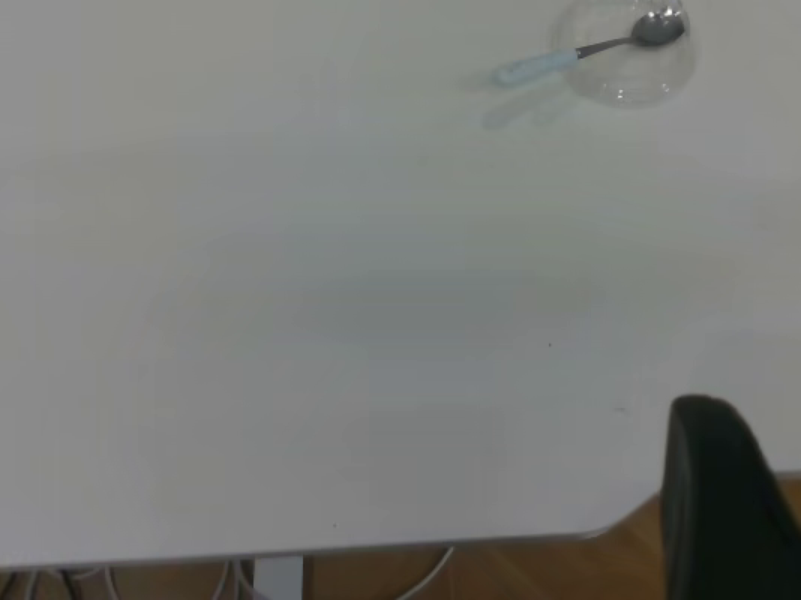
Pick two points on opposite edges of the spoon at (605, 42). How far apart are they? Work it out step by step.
Physical span ≈ 11.9 cm
Edge pixels: (496, 72), (682, 22)
Span in pixels = √((682 − 496)² + (72 − 22)²) = 193 px
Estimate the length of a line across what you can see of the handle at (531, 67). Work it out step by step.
Physical span ≈ 5.2 cm
Edge pixels: (495, 80), (576, 53)
Span in pixels = √((576 − 495)² + (80 − 53)²) = 85 px
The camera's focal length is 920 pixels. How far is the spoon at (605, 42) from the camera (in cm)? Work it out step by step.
Depth = focal length × physical span / span in pixels = 920 × 11.9 / 193 = 56.7 cm
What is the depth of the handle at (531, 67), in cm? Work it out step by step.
Depth = focal length × physical span / span in pixels = 920 × 5.2 / 85 = 56.3 cm
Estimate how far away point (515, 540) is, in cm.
44.6
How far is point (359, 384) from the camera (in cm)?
47.1
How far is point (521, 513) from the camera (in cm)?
44.5
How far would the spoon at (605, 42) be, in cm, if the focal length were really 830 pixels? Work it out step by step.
Depth = focal length × physical span / span in pixels = 830 × 11.9 / 193 = 51.2 cm
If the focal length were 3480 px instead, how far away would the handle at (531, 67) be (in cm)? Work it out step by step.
Depth = focal length × physical span / span in pixels = 3480 × 5.2 / 85 = 212.9 cm
